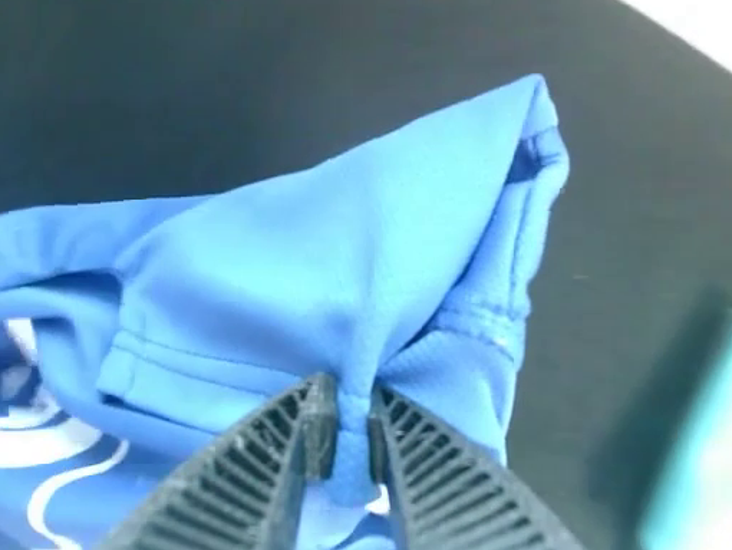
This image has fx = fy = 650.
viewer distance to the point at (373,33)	32.2 cm.
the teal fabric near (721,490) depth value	28.3 cm.
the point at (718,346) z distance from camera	30.9 cm.
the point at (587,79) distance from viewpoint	33.1 cm.
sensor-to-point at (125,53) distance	30.5 cm.
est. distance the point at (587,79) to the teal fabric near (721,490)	20.7 cm.
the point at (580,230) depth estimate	31.3 cm.
